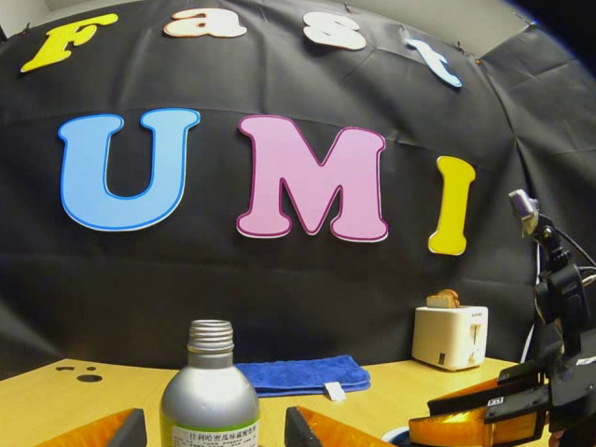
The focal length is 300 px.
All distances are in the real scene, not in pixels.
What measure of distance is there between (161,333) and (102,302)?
12.9cm

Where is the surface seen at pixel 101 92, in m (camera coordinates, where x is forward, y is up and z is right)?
(0.467, 0.334, -0.369)

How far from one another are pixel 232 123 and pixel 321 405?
1.826 ft

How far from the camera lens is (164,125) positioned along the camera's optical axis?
49.1 cm

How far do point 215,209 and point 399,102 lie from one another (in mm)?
545

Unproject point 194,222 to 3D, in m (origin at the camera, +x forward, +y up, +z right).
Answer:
(0.486, 0.005, -0.174)

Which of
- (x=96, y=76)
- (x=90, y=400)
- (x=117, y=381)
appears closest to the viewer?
(x=90, y=400)

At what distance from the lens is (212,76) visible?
0.538 m

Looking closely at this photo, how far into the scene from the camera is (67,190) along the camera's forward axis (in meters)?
0.419

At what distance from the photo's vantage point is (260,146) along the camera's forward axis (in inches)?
21.15

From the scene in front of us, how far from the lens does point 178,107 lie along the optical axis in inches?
19.91

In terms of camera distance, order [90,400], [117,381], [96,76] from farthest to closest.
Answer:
[96,76]
[117,381]
[90,400]

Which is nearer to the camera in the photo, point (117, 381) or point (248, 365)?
point (117, 381)

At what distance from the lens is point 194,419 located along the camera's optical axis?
11.0cm

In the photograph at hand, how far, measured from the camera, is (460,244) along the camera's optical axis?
0.660 metres

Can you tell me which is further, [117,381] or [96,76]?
[96,76]

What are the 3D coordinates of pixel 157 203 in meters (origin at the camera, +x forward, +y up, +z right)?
(0.466, 0.044, -0.235)

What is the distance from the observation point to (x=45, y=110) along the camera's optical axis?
42.5cm

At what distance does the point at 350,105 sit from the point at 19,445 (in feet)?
2.732

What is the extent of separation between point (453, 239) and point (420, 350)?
0.296m

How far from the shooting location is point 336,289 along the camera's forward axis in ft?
1.839

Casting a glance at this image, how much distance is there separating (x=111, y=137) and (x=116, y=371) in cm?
50.2

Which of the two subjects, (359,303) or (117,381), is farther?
(359,303)
